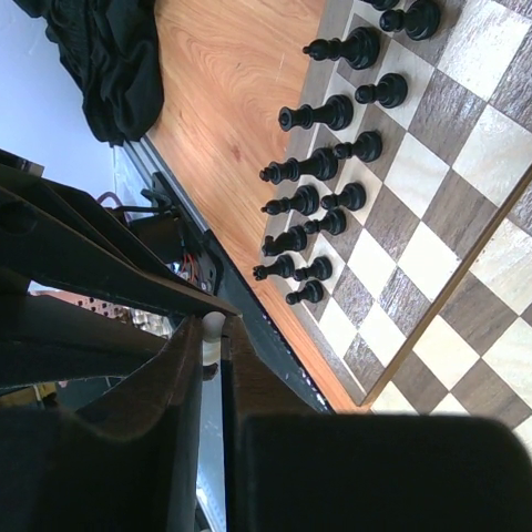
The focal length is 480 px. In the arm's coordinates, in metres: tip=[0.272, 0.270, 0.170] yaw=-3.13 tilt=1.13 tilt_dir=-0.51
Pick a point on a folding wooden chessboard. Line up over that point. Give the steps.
Folding wooden chessboard: at (510, 310)
Where the gripper would land: (214, 325)
Gap right in the image ≈ 0.018 m
Gap up in the image ≈ -0.018 m (as if seen from straight overhead; perspective puts the point's pixel above the landing spot)
Image right, in the arm's axes = (cos(yaw), sin(yaw)) = (cos(-3.13), sin(-3.13)) = (-1.000, -0.012)
Image up, in the arm's axes = (-sin(yaw), cos(yaw)) = (0.012, -1.000)
Move = gap right × image right + gap up × image up = 0.018 × (-1.000, -0.012) + (-0.018) × (0.012, -1.000) = (-0.018, 0.018) m
Goal = tip + move = (0.272, 0.270) + (-0.018, 0.018) = (0.254, 0.288) m
Distance to move = √((-0.018)² + 0.018²) = 0.025 m
Lined up already (within 0.02 m)? 0.025 ≥ 0.02, so no
